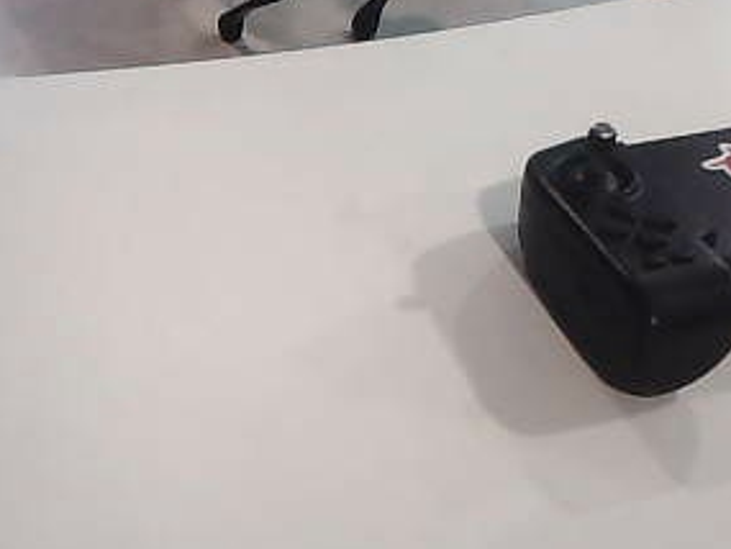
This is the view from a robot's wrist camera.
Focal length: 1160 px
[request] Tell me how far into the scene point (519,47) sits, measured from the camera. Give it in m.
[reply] Point (519,47) sits about 0.590 meters away.
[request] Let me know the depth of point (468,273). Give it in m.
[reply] 0.443 meters from the camera.
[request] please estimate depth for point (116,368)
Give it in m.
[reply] Maybe 0.392 meters.
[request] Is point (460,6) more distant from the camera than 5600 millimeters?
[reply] no
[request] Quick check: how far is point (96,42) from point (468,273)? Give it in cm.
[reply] ~176.5 centimeters
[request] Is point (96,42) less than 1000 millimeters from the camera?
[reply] no
